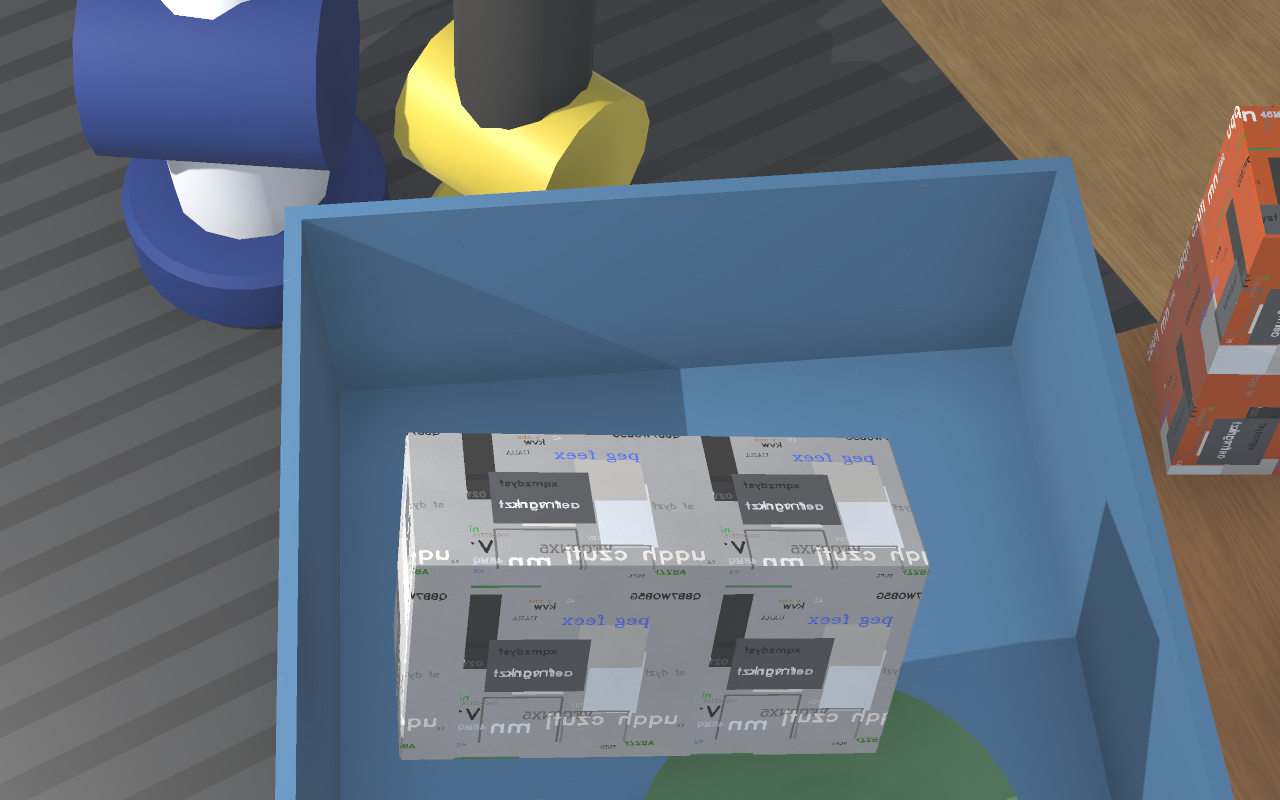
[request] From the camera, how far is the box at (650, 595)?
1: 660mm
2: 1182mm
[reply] 1
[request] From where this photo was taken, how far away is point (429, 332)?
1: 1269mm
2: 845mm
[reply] 2
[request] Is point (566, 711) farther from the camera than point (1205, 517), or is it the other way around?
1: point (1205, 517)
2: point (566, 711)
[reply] 1
